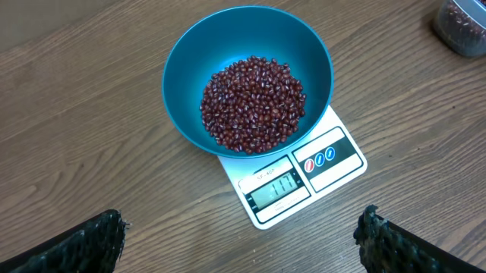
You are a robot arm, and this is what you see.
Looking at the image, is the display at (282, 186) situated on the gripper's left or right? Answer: right
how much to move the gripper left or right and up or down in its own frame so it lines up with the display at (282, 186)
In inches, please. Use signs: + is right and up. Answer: (1.8, -4.2)
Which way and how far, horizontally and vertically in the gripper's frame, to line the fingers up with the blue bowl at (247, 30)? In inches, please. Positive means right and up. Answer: (0.2, 2.3)
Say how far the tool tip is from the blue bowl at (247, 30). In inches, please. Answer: 9.8
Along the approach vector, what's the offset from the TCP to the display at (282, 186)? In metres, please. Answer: 0.163
